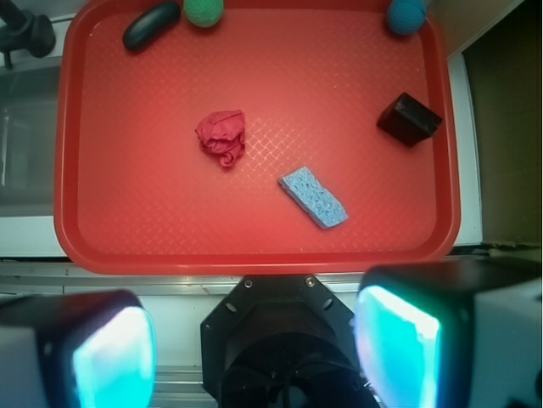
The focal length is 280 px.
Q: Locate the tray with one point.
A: 169,212
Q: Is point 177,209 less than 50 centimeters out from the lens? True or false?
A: True.
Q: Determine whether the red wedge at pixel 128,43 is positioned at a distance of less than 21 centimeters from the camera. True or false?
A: No red wedge in view.
